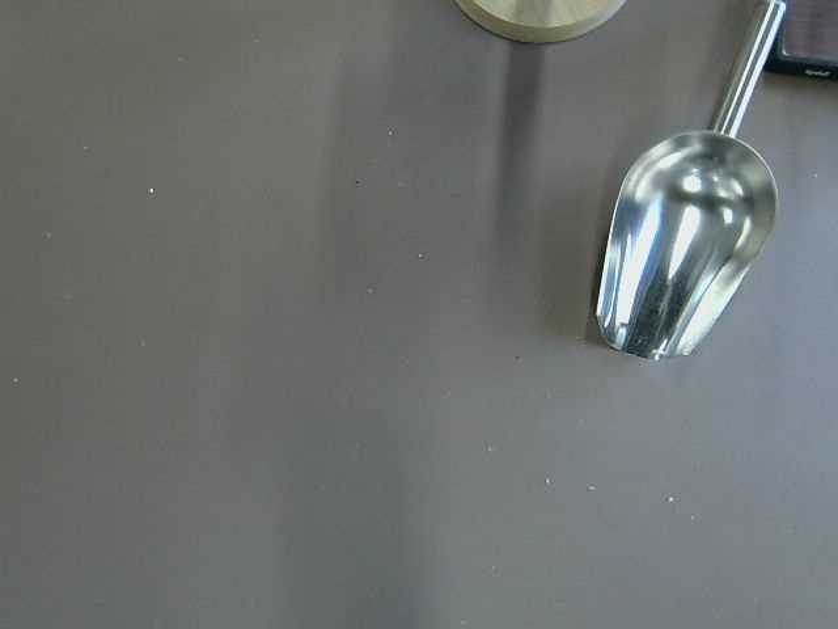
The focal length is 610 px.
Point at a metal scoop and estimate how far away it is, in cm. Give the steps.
Position in the image: (689, 256)
Endpoints: (653, 146), (774, 219)
Apparent size = √((774 - 653)² + (219 - 146)²) = 141 px
Actual size ≈ 8.9 cm
Depth = focal length · actual size / apparent size = 610 · 8.9 / 141 = 38.5 cm
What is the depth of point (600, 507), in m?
0.399
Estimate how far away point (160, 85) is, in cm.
45.0
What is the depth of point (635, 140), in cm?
43.1
